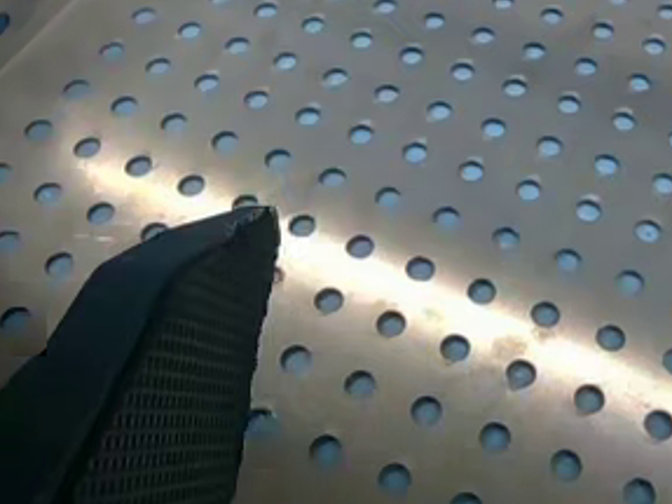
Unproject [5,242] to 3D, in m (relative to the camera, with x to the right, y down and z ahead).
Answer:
(-0.081, -0.003, 0.246)

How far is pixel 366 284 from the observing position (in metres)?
0.23

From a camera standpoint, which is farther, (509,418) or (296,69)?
(296,69)

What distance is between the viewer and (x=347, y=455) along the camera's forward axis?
20.9 centimetres

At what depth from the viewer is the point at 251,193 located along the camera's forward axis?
0.818 ft

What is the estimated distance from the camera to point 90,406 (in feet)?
0.22

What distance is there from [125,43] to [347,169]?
0.268ft

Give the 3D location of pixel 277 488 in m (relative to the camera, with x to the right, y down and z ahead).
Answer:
(-0.011, 0.049, 0.207)

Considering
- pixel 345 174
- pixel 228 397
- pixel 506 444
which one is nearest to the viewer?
pixel 228 397

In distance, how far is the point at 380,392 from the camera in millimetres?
216

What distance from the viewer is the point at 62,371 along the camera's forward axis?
72 mm

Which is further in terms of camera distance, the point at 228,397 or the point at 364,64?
the point at 364,64

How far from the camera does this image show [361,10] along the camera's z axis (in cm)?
28.4

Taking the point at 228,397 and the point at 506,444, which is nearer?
the point at 228,397

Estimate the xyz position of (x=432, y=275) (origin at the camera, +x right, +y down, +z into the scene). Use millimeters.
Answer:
(24, 6, 231)

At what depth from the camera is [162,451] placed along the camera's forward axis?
76mm

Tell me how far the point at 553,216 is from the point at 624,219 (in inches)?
0.72

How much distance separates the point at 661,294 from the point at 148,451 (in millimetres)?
175

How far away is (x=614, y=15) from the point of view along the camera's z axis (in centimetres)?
27.5

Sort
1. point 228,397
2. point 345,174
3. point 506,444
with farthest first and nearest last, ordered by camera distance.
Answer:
point 345,174 > point 506,444 > point 228,397

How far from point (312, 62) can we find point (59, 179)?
0.249ft

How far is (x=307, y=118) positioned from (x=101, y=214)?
0.197 ft
